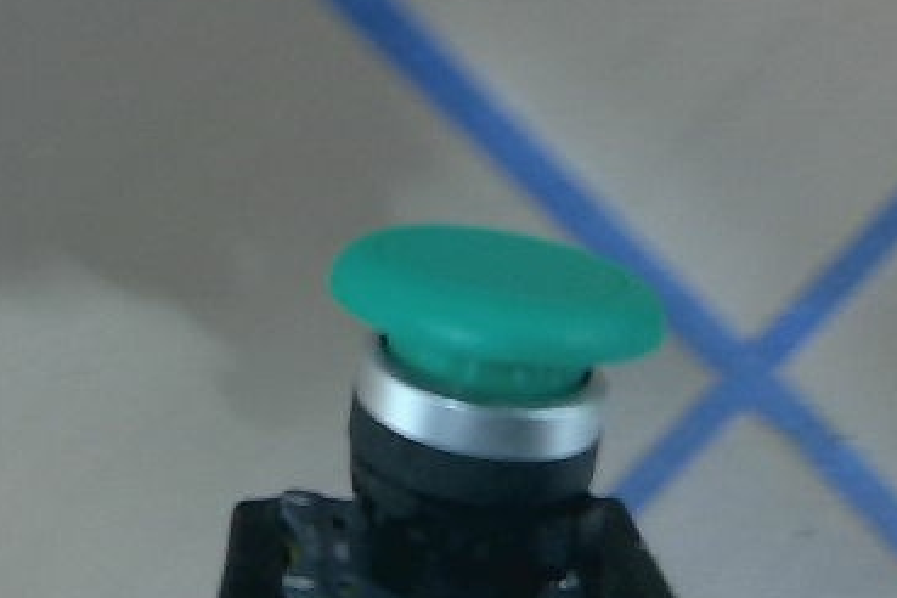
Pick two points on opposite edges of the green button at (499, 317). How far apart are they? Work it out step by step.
Actual size ≈ 4.0 cm
Edge pixels: (331, 290), (657, 344)
Size in pixels = √((657 − 331)² + (344 − 290)²) = 330 px
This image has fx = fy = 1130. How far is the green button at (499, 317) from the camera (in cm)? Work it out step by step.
Distance = focal length × actual size / size in pixels = 1130 × 4.0 / 330 = 13.7 cm
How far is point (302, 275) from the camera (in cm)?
21.8
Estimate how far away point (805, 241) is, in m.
0.23
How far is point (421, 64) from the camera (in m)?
0.21
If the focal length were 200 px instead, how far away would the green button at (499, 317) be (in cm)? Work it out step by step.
Distance = focal length × actual size / size in pixels = 200 × 4.0 / 330 = 2.4 cm
